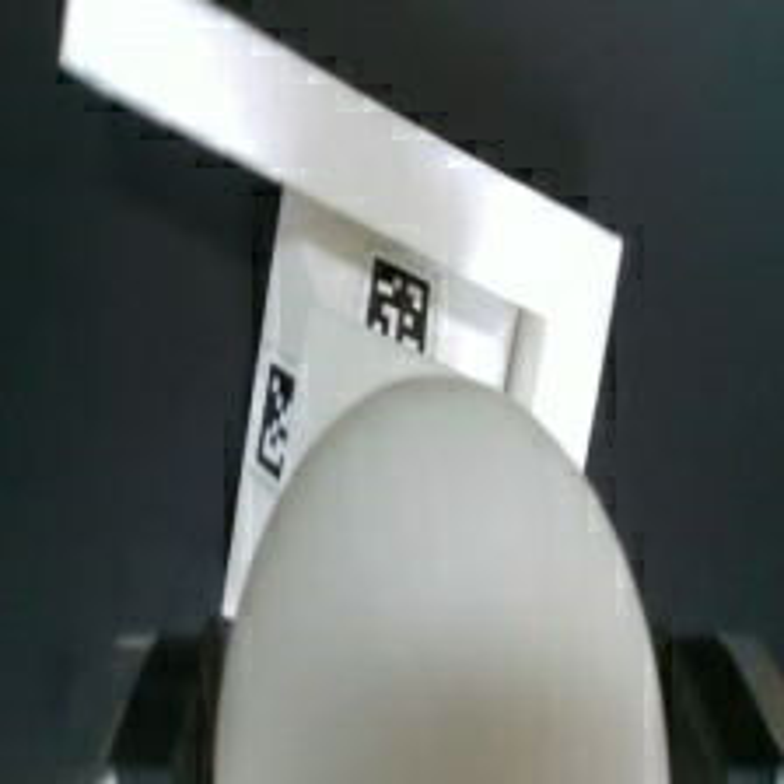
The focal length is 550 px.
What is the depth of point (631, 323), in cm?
20.8
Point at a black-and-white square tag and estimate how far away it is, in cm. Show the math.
Pixel: (397, 302)
Edge pixels: (365, 299), (431, 306)
Apparent span = sqrt((431 - 365)^2 + (306 - 299)^2) = 66 px
True span ≈ 2.2 cm
Depth = focal length * true span / apparent span = 550 * 2.2 / 66 = 18.3 cm
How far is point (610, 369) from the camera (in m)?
0.208
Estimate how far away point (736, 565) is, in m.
0.219
